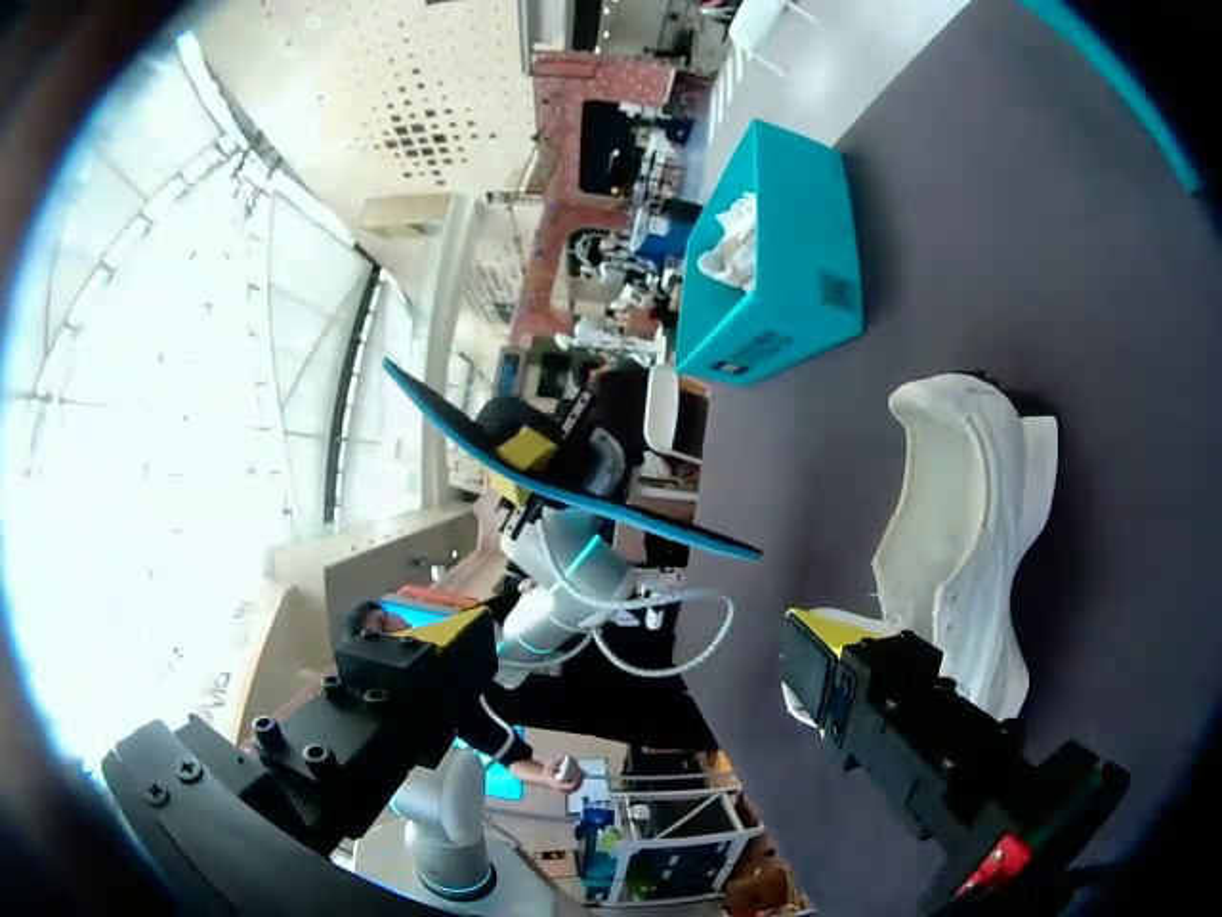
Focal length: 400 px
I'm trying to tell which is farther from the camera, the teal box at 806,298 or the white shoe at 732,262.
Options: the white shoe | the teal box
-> the white shoe
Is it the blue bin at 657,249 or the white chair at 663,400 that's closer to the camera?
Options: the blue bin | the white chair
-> the white chair
